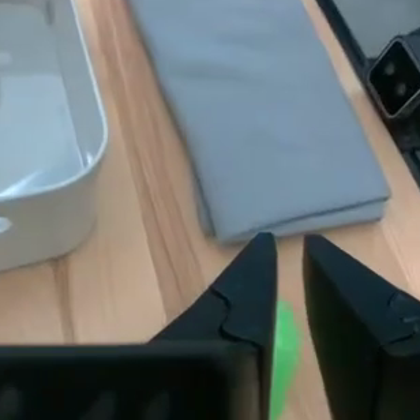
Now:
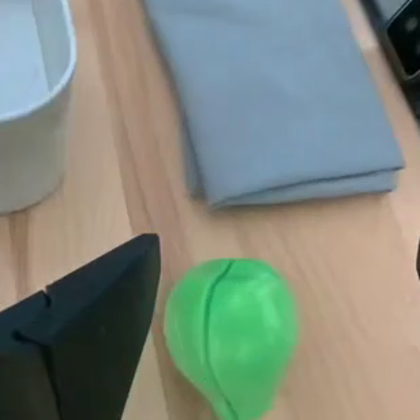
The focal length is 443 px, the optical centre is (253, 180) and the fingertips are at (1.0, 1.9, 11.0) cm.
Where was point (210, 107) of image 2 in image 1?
[216, 157]
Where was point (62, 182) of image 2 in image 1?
[94, 228]
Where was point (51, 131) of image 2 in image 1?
[89, 191]
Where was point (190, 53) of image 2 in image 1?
[197, 113]
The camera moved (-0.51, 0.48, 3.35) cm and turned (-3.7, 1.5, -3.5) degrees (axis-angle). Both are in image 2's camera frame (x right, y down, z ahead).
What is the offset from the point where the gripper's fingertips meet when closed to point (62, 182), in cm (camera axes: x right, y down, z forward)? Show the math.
Same point in image 1: (94, 228)
Lens distortion: small
Without the rotation = (94, 228) rotated by (3.7, -1.5, 3.5) degrees = (80, 189)
Shift in x = 80 − 62 = 18 px
Pixels from centre = 80 − 253 = -173 px
Depth = (focal length × move right − pixels from centre × move ahead) ÷ shift = (443 × (-0.51) − (-173) × 3.35) ÷ 18 = (-225.93 − (-579.55)) ÷ 18 = 353.62 ÷ 18 = 19.6 cm
Right of the camera = (x − centre x) × depth ÷ focal length = (62 − 253) × 19.6 ÷ 443 = -8.5 cm
Down from the camera = (y − centre y) × depth ÷ focal length = (182 − 180) × 19.6 ÷ 443 = 0.1 cm
Offset = (right, down, depth) − fingertips = (-8.5, 0.1, 19.6) − (1.0, 1.9, 11.0) = (-9.5, -1.8, 8.6) cm
Between the fingers? no
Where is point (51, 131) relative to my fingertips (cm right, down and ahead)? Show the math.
Same point in image 1: (89, 191)
Lens distortion: small
Without the rotation = (89, 191) rotated by (3.7, -1.5, 3.5) degrees = (76, 152)
Shift in x = 76 − 51 = 25 px
Pixels from centre = 76 − 253 = -177 px
Depth = (focal length × move right − pixels from centre × move ahead) ÷ shift = (443 × (-0.51) − (-177) × 3.35) ÷ 25 = (-225.93 − (-592.95)) ÷ 25 = 367.02 ÷ 25 = 14.7 cm
Right of the camera = (x − centre x) × depth ÷ focal length = (51 − 253) × 14.7 ÷ 443 = -6.7 cm
Down from the camera = (y − centre y) × depth ÷ focal length = (131 − 180) × 14.7 ÷ 443 = -1.6 cm
Offset = (right, down, depth) − fingertips = (-6.7, -1.6, 14.7) − (1.0, 1.9, 11.0) = (-7.7, -3.5, 3.7) cm
Between the fingers? no
